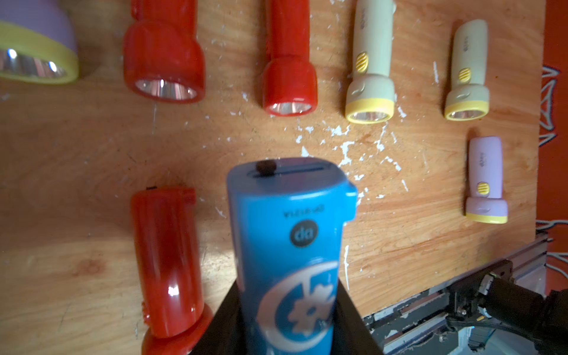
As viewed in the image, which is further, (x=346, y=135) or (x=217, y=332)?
(x=346, y=135)

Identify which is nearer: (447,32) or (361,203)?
(361,203)

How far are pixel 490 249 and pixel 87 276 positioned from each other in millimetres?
562

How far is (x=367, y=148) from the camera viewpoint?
235 millimetres

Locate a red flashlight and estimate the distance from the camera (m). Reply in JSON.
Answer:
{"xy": [166, 261], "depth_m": 0.126}

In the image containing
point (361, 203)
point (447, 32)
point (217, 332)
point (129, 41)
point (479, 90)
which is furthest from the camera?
point (447, 32)

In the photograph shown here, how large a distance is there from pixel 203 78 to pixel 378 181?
0.697ft

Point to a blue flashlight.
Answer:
[289,215]

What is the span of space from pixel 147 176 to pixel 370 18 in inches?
9.43

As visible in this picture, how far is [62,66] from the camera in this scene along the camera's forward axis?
107mm

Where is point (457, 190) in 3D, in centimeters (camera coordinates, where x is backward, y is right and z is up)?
(-31.5, 26.9, -2.8)

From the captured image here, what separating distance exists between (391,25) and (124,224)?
0.948ft

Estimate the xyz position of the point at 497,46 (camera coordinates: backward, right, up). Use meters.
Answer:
(-0.351, 0.372, 0.208)

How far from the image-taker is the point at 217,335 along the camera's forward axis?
6.3 centimetres

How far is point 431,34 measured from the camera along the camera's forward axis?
0.907ft

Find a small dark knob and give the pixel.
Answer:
[266,167]

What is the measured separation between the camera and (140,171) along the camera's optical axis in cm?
14.6

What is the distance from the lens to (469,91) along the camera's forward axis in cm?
25.9

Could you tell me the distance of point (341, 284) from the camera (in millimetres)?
86

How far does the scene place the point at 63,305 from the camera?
0.431 feet
